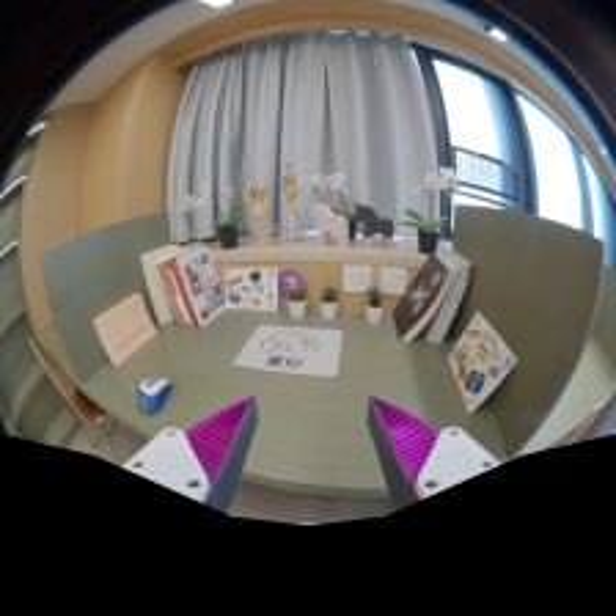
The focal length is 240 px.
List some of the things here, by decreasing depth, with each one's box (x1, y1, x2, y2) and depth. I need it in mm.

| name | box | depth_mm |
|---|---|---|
| book | [226, 267, 278, 311] | 842 |
| wooden mannequin | [283, 162, 305, 242] | 842 |
| white horse figurine | [311, 204, 349, 245] | 790 |
| small potted plant | [289, 286, 305, 316] | 789 |
| wooden hand model | [245, 182, 270, 245] | 772 |
| small potted plant | [322, 286, 338, 319] | 761 |
| black horse figurine | [355, 204, 393, 236] | 761 |
| book | [170, 248, 226, 327] | 756 |
| book | [140, 245, 182, 324] | 731 |
| small potted plant | [366, 286, 382, 322] | 728 |
| book | [157, 258, 192, 324] | 701 |
| small potted plant | [399, 168, 456, 253] | 700 |
| white mouse pad | [234, 324, 344, 377] | 624 |
| book | [393, 256, 451, 341] | 616 |
| book | [424, 250, 470, 344] | 606 |
| beige board | [94, 294, 157, 366] | 583 |
| book | [448, 311, 517, 412] | 415 |
| blue computer mouse | [138, 377, 173, 415] | 407 |

